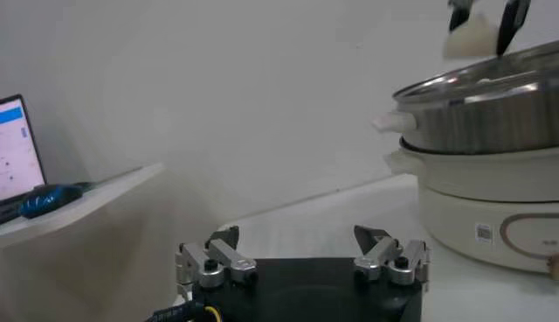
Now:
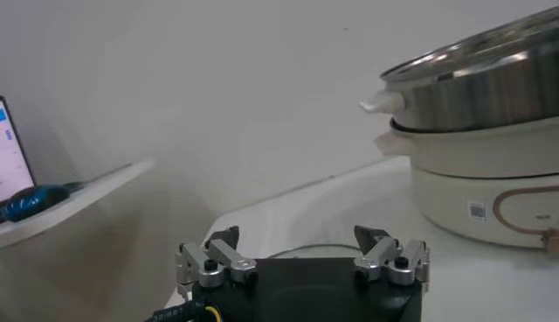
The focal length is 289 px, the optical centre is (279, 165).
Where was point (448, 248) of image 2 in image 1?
[453, 267]
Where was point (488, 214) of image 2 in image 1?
[495, 237]
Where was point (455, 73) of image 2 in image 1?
[466, 99]
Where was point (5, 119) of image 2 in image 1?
[22, 117]
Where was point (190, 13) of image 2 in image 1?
[208, 24]
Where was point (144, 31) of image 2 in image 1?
[162, 39]
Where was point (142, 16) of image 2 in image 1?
[162, 24]
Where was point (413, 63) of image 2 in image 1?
[424, 84]
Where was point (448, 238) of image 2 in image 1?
[453, 258]
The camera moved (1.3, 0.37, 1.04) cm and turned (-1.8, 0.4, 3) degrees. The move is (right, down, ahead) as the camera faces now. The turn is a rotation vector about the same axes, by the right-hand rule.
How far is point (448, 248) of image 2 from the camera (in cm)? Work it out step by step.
In image 1: (453, 267)
Lens distortion: small
Without the rotation = (453, 267) rotated by (1.8, -0.4, -3) degrees = (453, 247)
Parallax in x = 453 − 448 = 5 px, too small to triangulate
Depth ≈ 35.2 cm
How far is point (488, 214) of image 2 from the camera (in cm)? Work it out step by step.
In image 1: (495, 237)
Lens distortion: small
Without the rotation = (495, 237) rotated by (1.8, -0.4, -3) degrees = (494, 216)
Parallax in x = 494 − 488 = 6 px, too small to triangulate
Depth ≈ 30.8 cm
